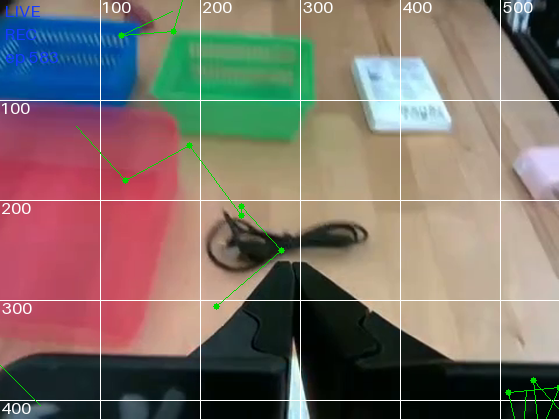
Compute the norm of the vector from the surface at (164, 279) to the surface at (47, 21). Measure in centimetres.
33.7 centimeters.
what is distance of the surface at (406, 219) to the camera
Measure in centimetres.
35.2 centimeters.
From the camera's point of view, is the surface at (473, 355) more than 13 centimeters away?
Yep.
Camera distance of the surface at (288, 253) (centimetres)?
31.9 centimeters.
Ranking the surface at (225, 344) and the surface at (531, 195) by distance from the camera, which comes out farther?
The surface at (531, 195).
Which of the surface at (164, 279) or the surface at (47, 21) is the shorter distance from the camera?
The surface at (164, 279).
